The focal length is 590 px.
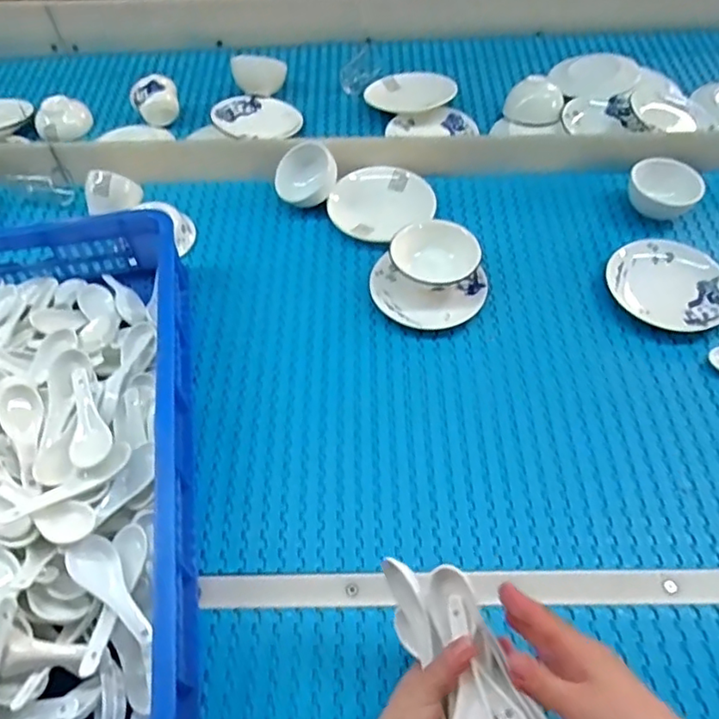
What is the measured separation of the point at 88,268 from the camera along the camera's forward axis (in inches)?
30.85

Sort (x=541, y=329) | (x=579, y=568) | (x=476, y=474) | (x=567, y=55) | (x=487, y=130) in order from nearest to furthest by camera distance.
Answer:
(x=579, y=568) → (x=476, y=474) → (x=541, y=329) → (x=487, y=130) → (x=567, y=55)

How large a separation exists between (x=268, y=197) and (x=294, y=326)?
244mm

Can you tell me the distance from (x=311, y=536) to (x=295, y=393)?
0.17m

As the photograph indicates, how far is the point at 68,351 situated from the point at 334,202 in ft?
1.33

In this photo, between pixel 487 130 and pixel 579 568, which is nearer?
pixel 579 568

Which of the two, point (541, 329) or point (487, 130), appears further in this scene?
point (487, 130)

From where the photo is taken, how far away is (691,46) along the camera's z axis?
1099 millimetres

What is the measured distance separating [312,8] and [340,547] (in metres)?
0.98

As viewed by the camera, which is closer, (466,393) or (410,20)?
(466,393)

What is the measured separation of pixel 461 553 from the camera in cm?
58.9

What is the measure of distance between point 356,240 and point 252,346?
0.22 meters

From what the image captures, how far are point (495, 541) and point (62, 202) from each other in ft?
2.56

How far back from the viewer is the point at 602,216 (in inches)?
33.57

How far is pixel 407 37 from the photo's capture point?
111.8 cm

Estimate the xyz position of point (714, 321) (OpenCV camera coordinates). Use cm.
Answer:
(43.8, -4.7, 73.2)

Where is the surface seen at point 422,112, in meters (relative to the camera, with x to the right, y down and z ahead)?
(0.104, -0.410, 0.983)

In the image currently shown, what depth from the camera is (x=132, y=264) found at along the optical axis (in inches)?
31.16

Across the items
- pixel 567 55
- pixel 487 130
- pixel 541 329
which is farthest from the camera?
pixel 567 55

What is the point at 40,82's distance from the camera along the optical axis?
3.659ft

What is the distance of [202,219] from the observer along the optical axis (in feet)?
2.86

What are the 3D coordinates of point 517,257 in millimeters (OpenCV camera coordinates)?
(216, -139, 812)

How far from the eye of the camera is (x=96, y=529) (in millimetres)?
549
